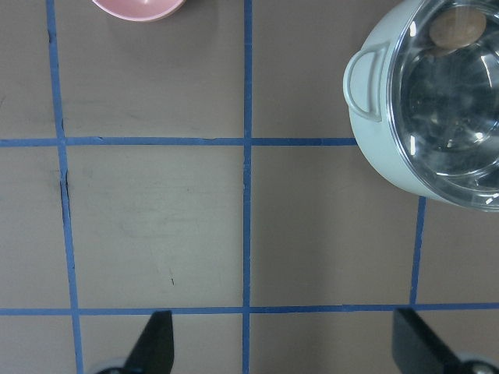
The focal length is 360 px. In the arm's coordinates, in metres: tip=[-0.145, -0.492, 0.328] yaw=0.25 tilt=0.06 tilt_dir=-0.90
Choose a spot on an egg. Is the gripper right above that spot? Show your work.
Egg: at (458, 27)
Going straight down, the gripper lands at: (254, 192)
Gap right in the image ~ 0.221 m
Gap up in the image ~ 0.192 m
Image right, in the arm's axes = (cos(yaw), sin(yaw)) = (cos(0.25), sin(0.25)) = (0.969, 0.247)
Image up, in the arm's axes = (-sin(yaw), cos(yaw)) = (-0.247, 0.969)
Move = gap right * image right + gap up * image up = 0.221 * (0.969, 0.247) + 0.192 * (-0.247, 0.969) = (0.167, 0.241) m
Target = tip + move = (-0.145, -0.492) + (0.167, 0.241) = (0.022, -0.251) m
Length of the move = sqrt(0.167**2 + 0.241**2) = 0.293 m
Lined up (within 0.02 m)? 0.293 >= 0.02, so no
